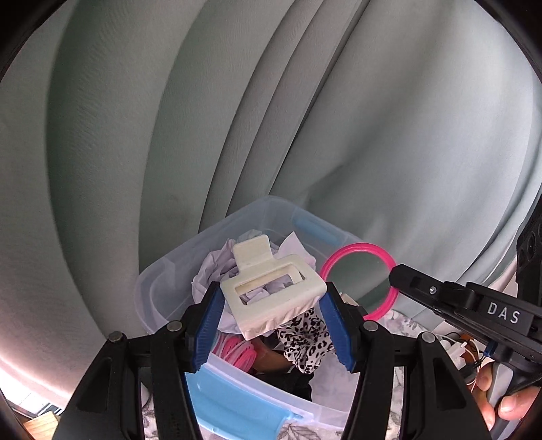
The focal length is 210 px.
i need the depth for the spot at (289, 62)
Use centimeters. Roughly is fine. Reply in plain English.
That's 20 cm.
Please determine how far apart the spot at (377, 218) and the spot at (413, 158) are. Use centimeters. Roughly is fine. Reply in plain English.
11 cm
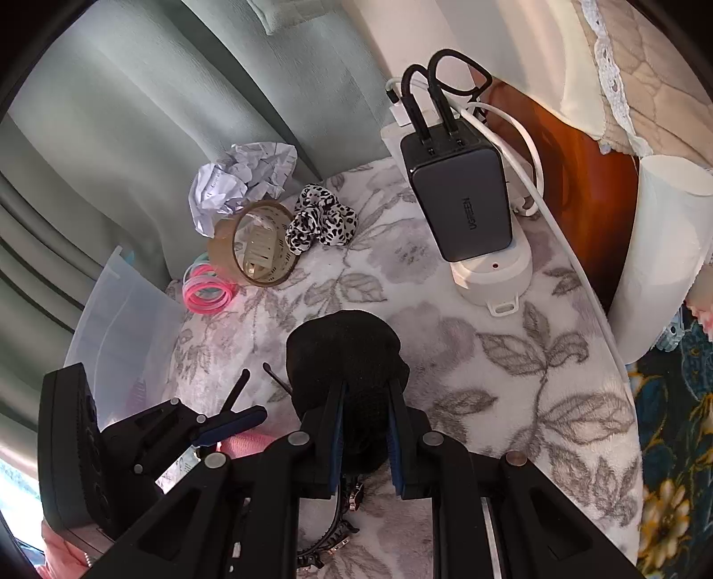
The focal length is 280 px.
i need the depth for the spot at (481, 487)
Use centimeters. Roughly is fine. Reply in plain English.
That's 6 cm.
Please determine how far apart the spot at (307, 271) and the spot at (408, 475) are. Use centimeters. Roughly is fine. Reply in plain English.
22 cm
